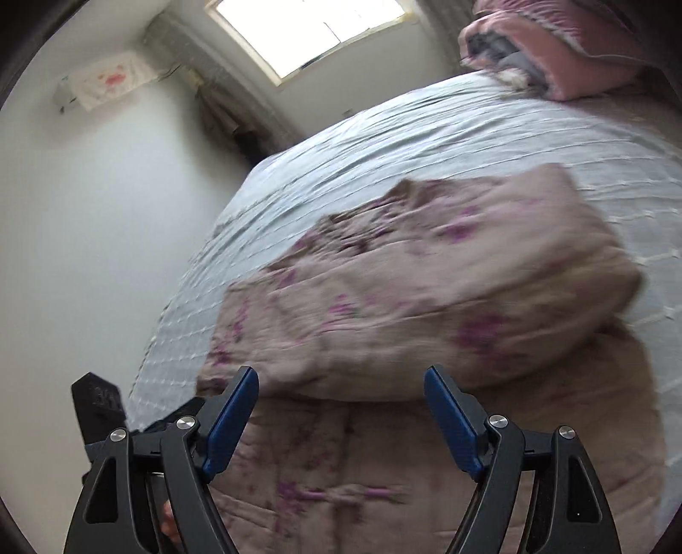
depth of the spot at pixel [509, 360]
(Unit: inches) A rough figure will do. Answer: 6 inches
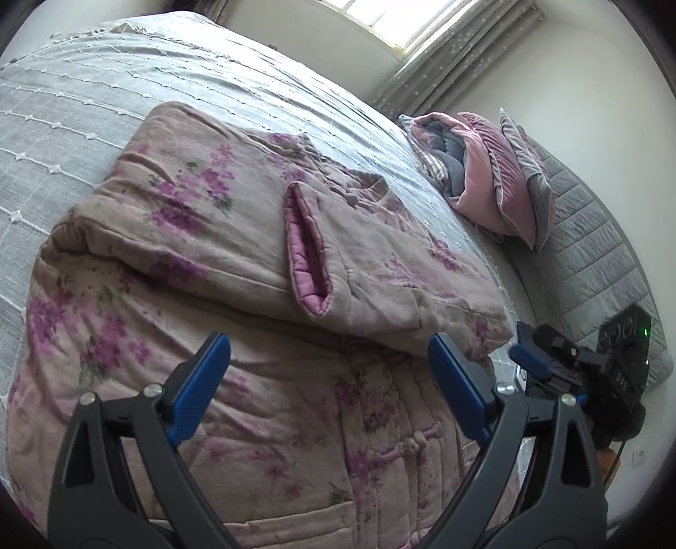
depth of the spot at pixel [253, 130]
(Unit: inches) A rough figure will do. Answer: 12 inches
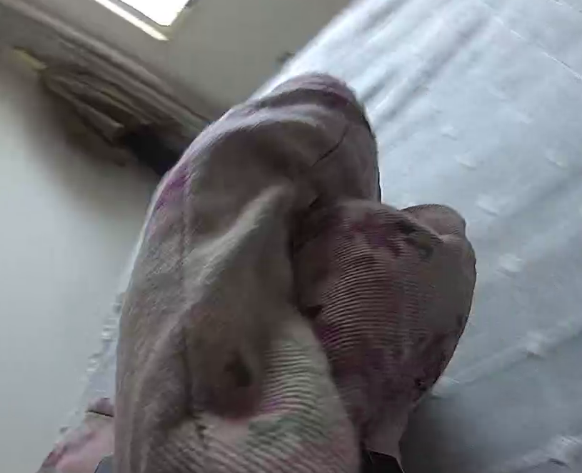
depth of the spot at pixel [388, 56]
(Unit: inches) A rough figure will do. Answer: 28 inches
